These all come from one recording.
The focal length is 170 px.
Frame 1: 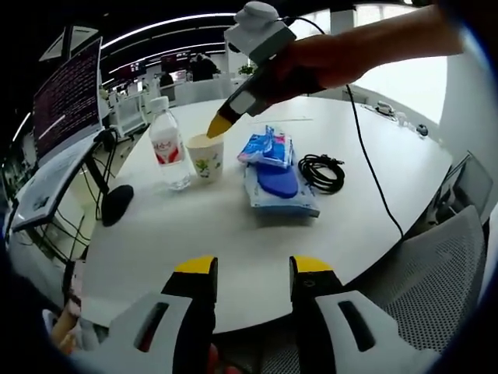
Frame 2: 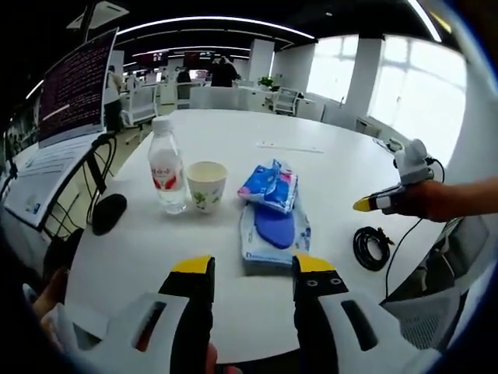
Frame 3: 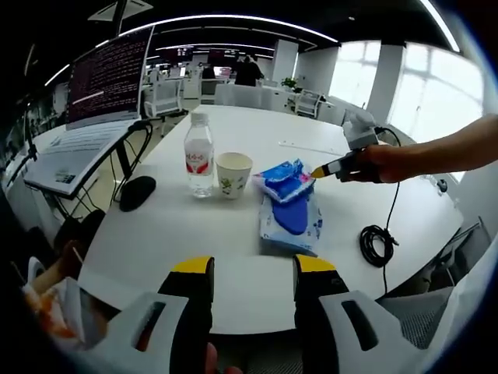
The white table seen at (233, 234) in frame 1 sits 22.7 centimetres from the camera.
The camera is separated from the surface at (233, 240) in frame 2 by 26.5 centimetres.
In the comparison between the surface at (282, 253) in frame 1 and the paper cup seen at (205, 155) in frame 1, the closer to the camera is the surface at (282, 253) in frame 1.
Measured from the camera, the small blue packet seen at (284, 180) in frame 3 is 36.5 centimetres away.
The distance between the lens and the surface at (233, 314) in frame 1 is 14.1 centimetres.
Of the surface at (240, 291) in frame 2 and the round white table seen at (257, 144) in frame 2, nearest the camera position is the surface at (240, 291) in frame 2.
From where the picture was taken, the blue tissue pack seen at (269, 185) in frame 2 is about 33.9 centimetres away.
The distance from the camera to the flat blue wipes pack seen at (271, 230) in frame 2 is 27.5 centimetres.
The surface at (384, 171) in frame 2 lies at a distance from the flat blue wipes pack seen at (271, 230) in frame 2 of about 74.7 centimetres.
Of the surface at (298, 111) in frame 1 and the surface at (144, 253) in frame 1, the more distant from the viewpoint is the surface at (298, 111) in frame 1.
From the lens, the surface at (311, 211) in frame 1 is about 23.3 centimetres away.
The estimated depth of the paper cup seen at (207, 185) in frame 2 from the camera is 25.1 centimetres.
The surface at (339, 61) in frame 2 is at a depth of 267.0 centimetres.
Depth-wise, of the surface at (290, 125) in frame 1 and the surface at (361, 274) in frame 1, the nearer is the surface at (361, 274) in frame 1.
